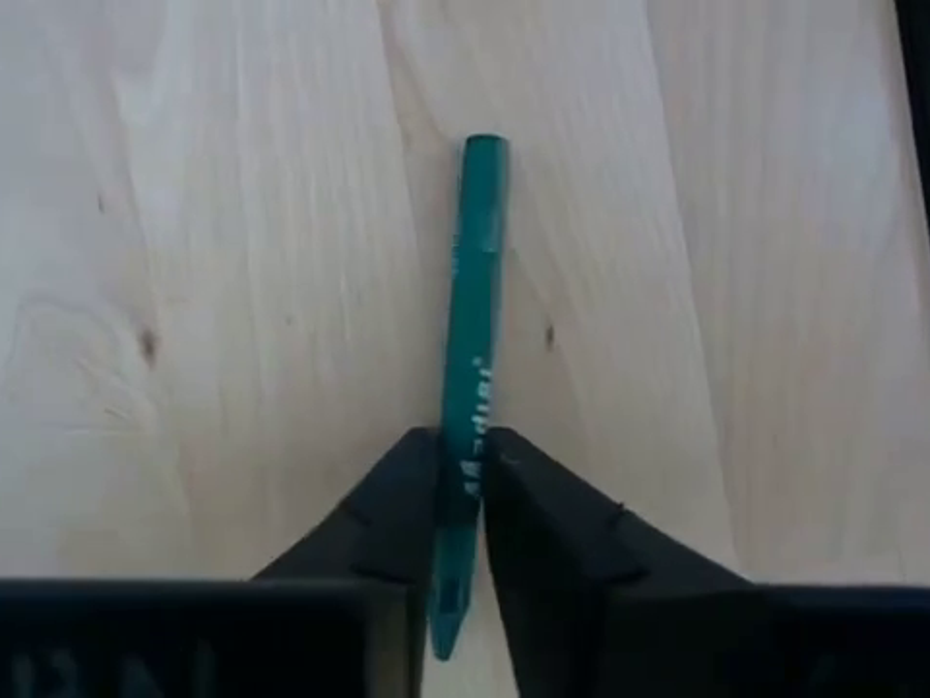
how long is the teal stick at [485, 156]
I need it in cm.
Approximately 8.3 cm
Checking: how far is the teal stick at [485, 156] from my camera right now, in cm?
Approximately 9.9 cm
